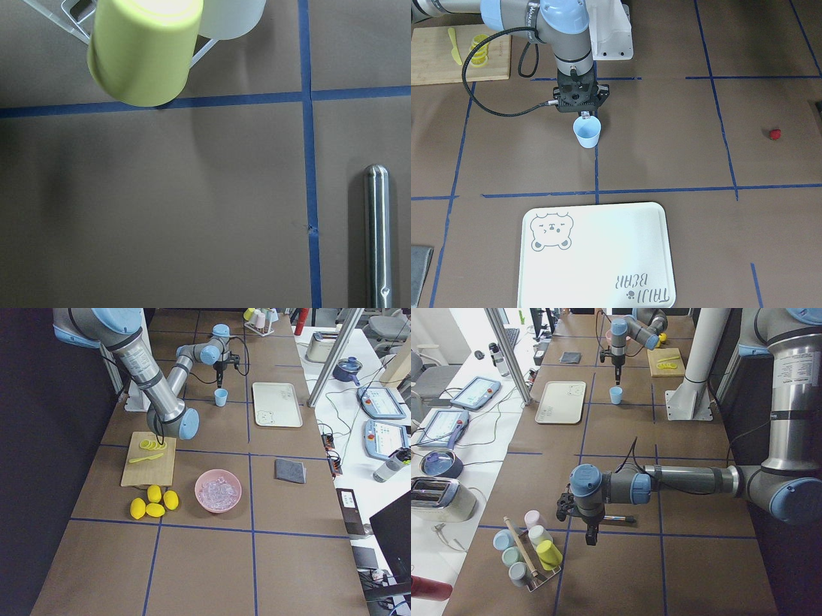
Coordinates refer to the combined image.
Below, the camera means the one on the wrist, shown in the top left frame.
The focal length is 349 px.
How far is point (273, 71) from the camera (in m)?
0.347
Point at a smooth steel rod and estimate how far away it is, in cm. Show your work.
Location: (376, 255)
Edge pixels: (367, 254), (390, 254)
Apparent size = 390 - 367 = 23 px
Physical size ≈ 2.1 cm
Distance = focal length · physical size / apparent size = 349 · 2.1 / 23 = 31.9 cm
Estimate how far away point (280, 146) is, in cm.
34.8
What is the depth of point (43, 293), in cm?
35.7
